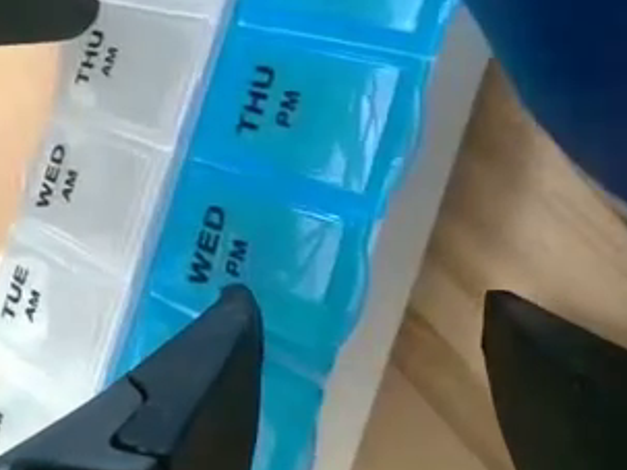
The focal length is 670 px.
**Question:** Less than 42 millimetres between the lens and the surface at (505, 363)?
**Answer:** No.

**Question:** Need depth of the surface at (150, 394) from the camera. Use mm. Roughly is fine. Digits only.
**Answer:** 71

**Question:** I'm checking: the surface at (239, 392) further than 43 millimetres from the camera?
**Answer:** Yes.

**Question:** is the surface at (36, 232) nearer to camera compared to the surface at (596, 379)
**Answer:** No.

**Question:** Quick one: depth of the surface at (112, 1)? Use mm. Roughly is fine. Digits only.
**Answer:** 140

